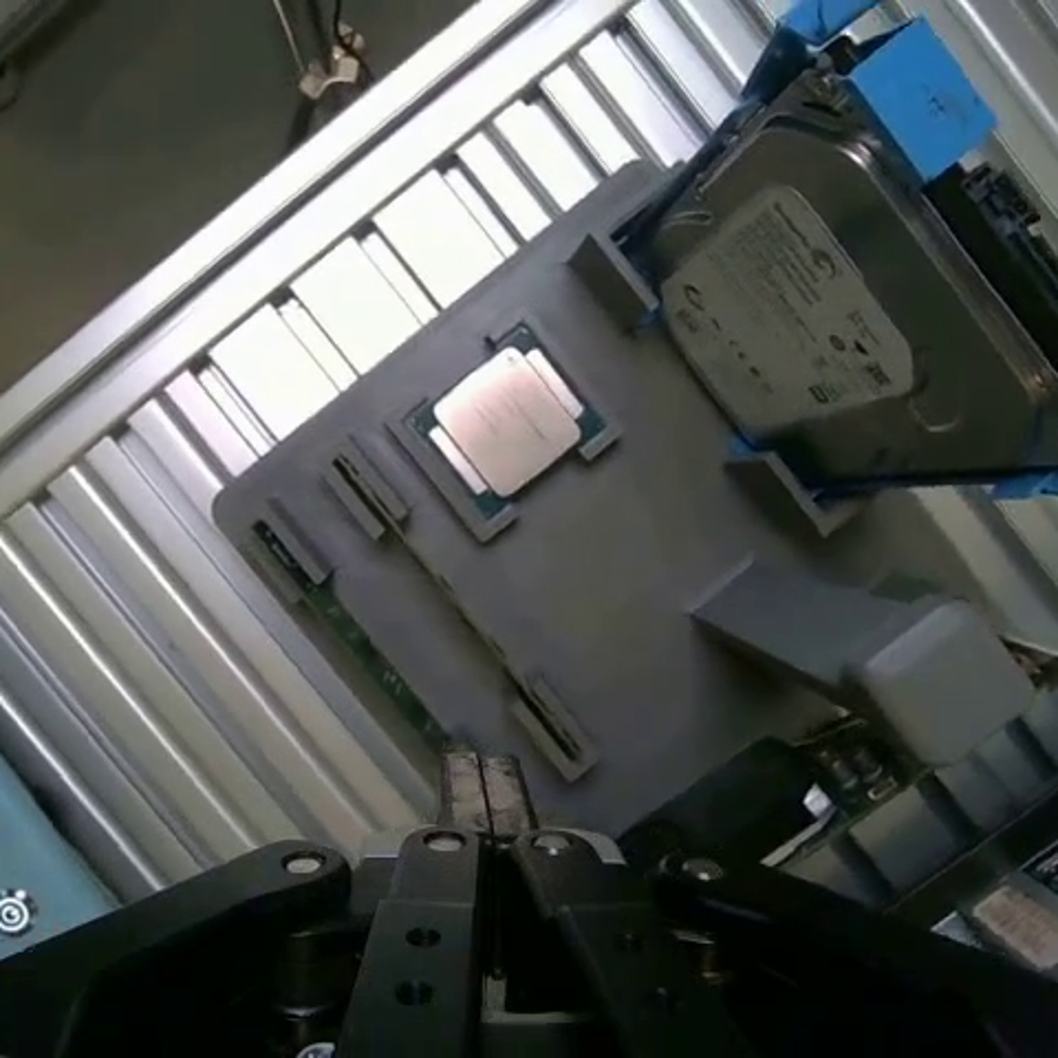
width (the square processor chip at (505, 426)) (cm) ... 5
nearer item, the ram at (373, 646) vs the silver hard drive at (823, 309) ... silver hard drive
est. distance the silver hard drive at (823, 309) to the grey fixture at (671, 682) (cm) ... 15
